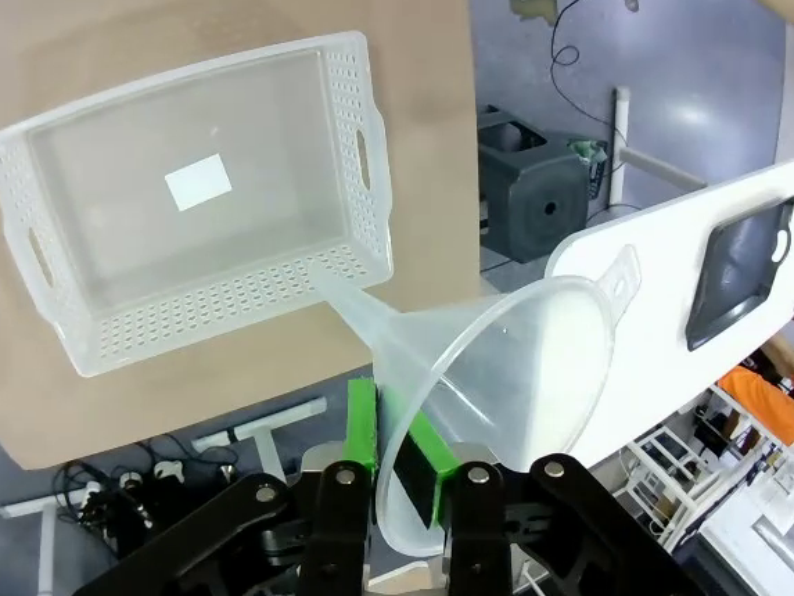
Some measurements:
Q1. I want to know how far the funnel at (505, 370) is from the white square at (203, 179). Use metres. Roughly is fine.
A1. ~0.32 metres

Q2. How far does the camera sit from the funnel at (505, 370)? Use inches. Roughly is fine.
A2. It's 7 inches away.

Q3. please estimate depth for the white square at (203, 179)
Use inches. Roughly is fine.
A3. About 16 inches from the camera.

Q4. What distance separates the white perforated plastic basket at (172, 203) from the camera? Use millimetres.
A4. Somewhere near 409 millimetres.

